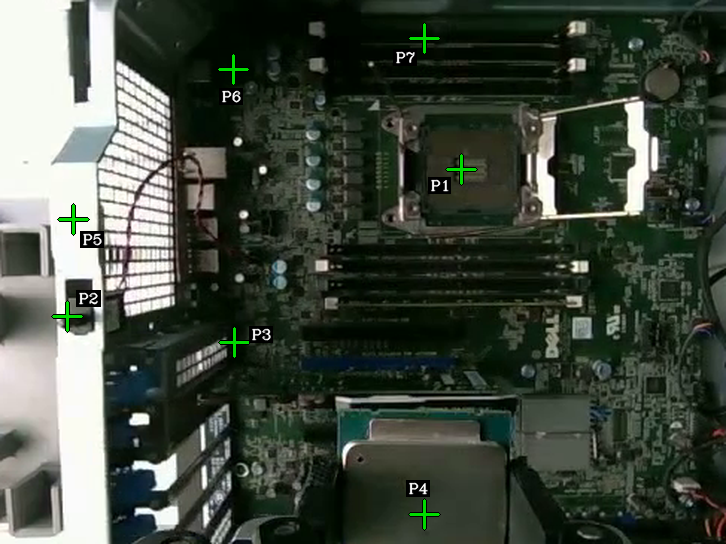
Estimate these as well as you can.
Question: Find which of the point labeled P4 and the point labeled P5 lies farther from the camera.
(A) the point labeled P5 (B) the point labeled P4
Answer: A

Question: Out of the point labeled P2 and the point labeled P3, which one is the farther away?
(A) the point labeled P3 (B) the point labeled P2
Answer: A

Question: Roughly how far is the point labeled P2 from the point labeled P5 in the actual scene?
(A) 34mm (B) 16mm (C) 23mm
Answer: A

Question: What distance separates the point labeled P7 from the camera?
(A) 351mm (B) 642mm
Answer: A

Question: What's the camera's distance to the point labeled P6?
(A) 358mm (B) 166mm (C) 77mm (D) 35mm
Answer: A

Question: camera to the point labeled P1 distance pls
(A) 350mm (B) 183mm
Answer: A

